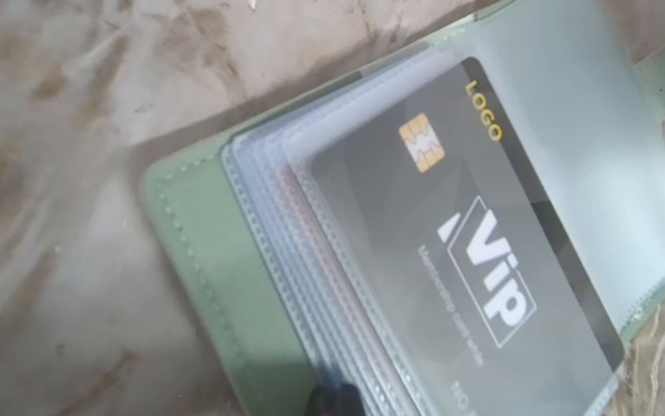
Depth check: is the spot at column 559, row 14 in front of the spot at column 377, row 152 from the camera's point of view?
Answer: no
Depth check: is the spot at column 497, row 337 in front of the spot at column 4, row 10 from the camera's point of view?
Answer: no
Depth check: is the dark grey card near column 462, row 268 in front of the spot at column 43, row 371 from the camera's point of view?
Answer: no
